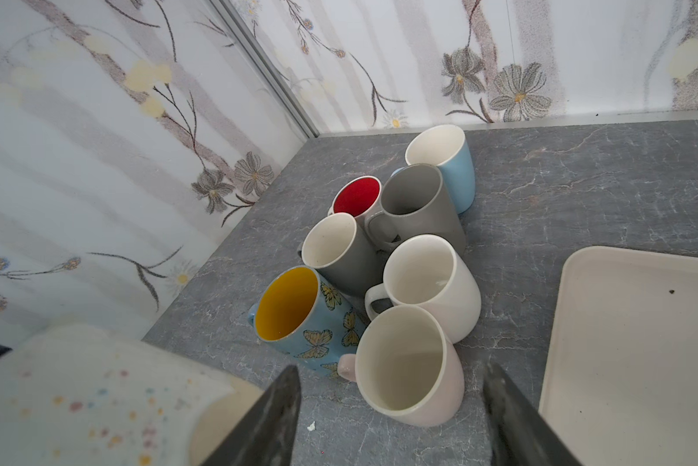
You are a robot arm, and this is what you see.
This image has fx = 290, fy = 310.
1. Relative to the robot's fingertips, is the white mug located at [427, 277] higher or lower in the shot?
The white mug located at [427, 277] is higher in the shot.
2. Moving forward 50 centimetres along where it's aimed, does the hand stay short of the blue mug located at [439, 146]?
no
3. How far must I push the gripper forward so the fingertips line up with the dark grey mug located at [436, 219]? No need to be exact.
Roughly 23 centimetres.
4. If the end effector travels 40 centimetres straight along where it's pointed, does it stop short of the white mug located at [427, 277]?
no
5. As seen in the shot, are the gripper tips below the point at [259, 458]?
No.
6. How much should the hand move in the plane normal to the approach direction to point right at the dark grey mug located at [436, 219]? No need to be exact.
It's 6 centimetres right and 7 centimetres down in the gripper's frame.
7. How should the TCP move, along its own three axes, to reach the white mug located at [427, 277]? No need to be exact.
In the end effector's own frame, reaching the white mug located at [427, 277] takes a move of 5 centimetres right, 13 centimetres down and 22 centimetres forward.
